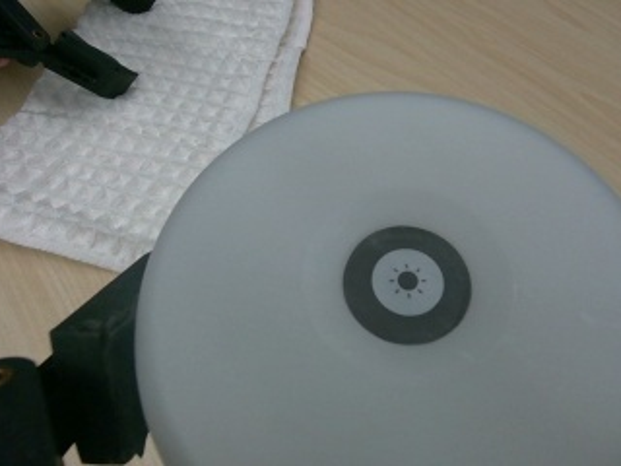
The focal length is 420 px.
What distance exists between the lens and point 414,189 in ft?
0.22

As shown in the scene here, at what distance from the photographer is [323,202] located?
6.9cm

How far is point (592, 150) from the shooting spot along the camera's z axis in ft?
0.71

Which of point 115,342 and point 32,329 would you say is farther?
point 32,329

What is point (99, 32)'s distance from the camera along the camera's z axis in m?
0.29

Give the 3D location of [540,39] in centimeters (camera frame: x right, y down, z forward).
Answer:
(15.2, -12.8, 26.4)

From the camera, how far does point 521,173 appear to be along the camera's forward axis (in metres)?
0.07

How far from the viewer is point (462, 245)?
6.3 cm

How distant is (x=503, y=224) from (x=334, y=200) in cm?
2.7

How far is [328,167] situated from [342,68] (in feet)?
0.69

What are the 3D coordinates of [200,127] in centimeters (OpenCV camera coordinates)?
(-5.9, -5.8, 23.7)

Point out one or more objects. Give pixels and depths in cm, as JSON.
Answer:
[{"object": "white round lamp", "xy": [412, 292], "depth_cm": 6.1}]

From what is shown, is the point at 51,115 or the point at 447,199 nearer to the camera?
the point at 447,199

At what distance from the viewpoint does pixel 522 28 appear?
27.1 centimetres

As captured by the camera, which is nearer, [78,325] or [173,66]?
[78,325]

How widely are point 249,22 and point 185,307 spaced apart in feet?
0.88

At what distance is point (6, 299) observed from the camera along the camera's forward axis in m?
0.20

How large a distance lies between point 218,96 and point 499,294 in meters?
0.22
